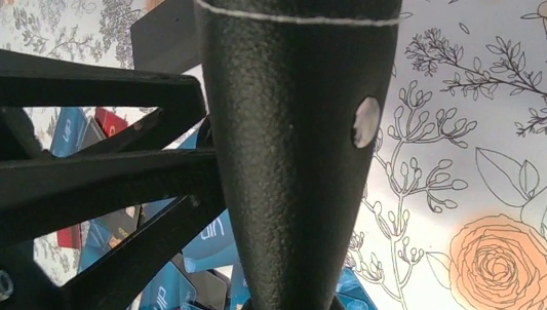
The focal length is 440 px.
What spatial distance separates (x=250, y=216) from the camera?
0.211 ft

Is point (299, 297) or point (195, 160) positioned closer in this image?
point (299, 297)

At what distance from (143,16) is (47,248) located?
27.2 cm

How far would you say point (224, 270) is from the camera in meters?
0.261

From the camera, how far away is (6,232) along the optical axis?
0.095m

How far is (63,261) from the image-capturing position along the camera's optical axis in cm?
42.5

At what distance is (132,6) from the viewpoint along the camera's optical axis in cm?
32.8

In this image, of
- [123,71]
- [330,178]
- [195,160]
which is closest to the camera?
[330,178]

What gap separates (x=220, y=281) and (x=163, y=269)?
0.059m

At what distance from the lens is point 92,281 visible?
0.399 feet

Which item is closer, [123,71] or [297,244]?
[297,244]

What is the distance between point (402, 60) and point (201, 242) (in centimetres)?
16.2

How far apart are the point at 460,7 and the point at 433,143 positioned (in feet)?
0.172

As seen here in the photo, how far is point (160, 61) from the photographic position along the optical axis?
303mm

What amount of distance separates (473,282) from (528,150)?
53 mm

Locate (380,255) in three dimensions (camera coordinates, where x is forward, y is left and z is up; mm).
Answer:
(190, -47, -44)

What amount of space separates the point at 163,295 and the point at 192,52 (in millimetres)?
163

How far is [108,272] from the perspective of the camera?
0.400 feet

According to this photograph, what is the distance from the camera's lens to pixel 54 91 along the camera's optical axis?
0.431 ft

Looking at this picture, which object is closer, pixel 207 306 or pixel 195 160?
pixel 195 160

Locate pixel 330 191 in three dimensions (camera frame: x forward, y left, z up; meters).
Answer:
(0.061, -0.008, -0.005)

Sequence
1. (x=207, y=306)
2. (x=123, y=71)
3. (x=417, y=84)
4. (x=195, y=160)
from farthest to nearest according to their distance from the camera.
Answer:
(x=207, y=306) > (x=417, y=84) > (x=123, y=71) > (x=195, y=160)

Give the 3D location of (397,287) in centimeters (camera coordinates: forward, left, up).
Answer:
(18.4, -5.3, -5.6)
